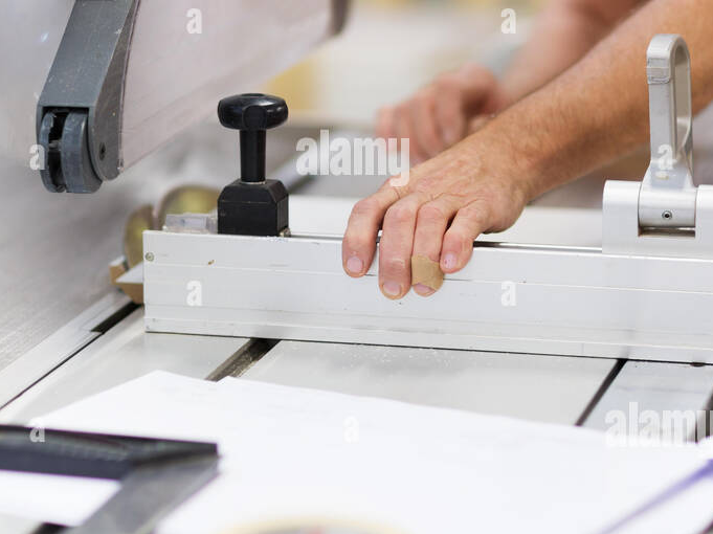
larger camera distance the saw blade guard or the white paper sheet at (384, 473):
the saw blade guard
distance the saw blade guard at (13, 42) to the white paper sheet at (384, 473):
1.6 feet
